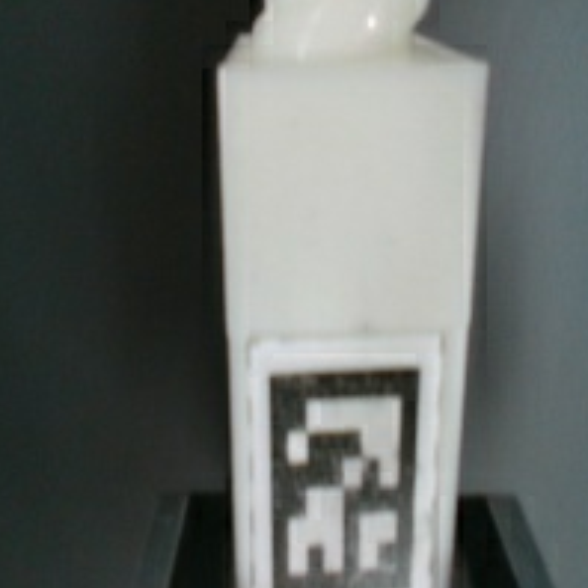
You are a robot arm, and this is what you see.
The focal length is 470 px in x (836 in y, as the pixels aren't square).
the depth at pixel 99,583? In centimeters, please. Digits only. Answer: 11.0
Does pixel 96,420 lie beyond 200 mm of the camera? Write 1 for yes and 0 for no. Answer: 0
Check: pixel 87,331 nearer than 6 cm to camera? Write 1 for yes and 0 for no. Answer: 0
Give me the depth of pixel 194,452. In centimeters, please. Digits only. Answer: 10.9
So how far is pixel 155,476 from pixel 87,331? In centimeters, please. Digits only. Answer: 2.4
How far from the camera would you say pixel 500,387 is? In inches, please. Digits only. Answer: 4.4
